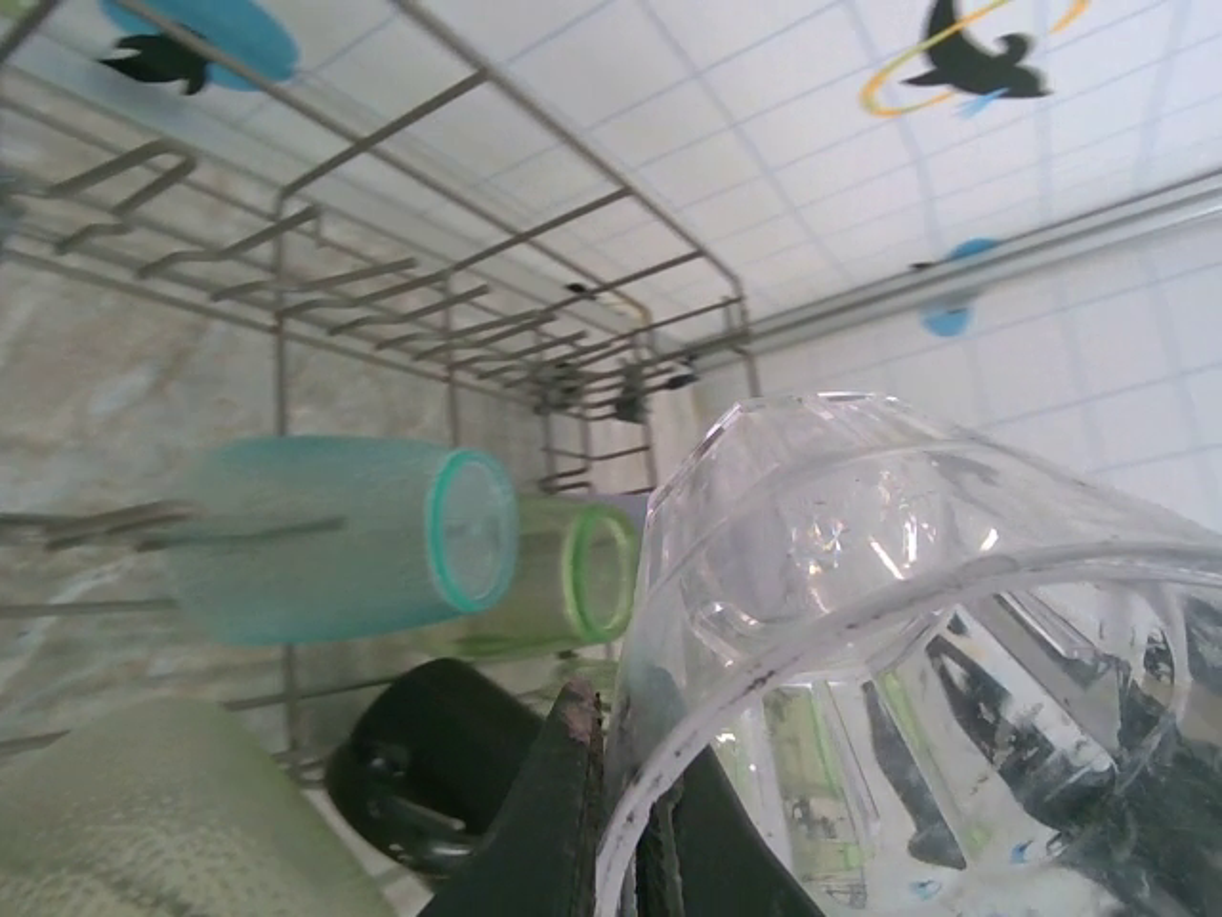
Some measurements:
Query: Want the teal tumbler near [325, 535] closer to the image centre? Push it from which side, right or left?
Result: left
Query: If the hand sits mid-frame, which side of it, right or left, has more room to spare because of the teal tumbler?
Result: right
